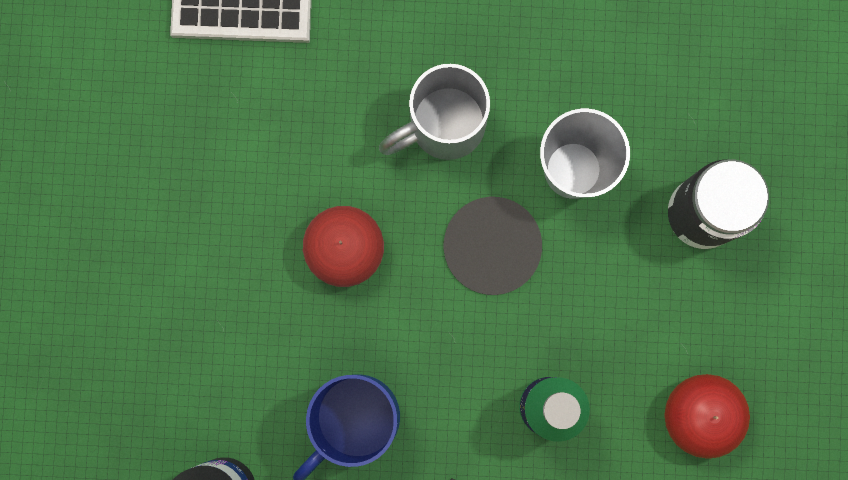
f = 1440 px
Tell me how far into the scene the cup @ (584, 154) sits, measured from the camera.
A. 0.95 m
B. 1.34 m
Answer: B
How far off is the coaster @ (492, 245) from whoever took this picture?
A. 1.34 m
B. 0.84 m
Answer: A
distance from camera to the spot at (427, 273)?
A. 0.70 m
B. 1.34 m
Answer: B
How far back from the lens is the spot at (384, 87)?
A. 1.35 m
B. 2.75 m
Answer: A
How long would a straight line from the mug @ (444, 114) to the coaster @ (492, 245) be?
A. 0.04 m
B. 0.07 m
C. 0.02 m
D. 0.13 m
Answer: D
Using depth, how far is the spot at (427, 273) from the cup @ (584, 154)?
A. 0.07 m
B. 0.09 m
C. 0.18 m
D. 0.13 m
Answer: C
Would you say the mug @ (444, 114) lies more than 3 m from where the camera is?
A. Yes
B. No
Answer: B
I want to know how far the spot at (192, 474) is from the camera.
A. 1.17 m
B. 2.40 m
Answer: A
